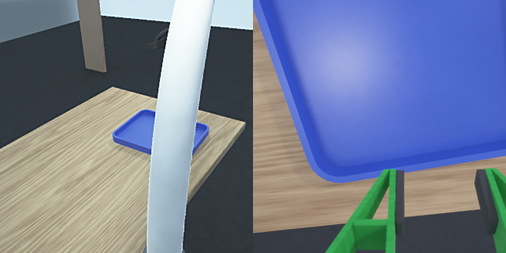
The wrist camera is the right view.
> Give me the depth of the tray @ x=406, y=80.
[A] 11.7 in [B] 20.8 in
A
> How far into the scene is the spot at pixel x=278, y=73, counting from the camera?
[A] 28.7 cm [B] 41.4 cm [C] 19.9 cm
A
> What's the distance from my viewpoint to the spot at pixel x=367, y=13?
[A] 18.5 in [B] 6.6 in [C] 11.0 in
C
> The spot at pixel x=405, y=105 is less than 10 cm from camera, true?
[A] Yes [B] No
B
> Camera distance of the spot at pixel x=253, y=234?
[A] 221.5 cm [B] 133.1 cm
B
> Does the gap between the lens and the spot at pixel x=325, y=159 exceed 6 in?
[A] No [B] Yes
B
